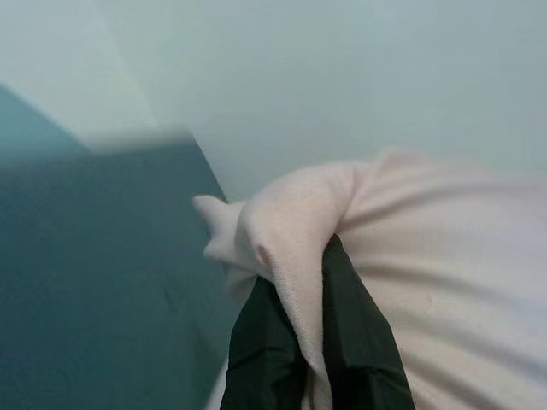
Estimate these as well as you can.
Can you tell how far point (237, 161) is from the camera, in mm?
It's roughly 867 mm from the lens.
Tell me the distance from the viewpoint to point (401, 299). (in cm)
Somewhere near 9.3 cm.
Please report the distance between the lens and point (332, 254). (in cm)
I'd estimate 7.6 cm.
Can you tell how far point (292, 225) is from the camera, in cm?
About 7.7 cm from the camera.
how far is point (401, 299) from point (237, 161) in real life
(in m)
About 0.796 m apart.
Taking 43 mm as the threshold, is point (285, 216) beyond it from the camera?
yep
